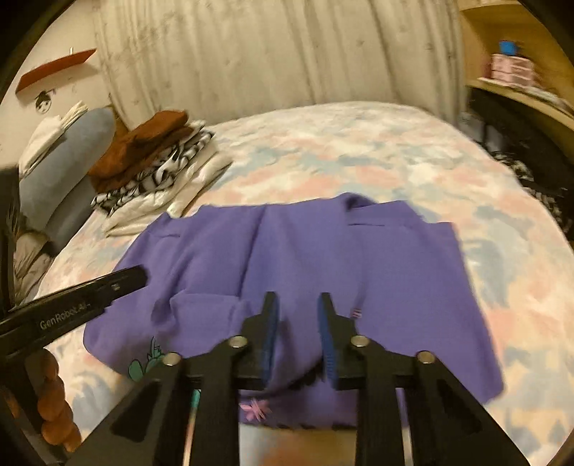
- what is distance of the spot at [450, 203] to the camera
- 342mm
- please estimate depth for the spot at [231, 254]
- 272mm
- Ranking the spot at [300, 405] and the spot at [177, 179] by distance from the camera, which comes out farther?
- the spot at [177, 179]
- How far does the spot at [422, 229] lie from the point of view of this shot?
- 278mm
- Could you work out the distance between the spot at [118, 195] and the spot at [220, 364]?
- 548mm
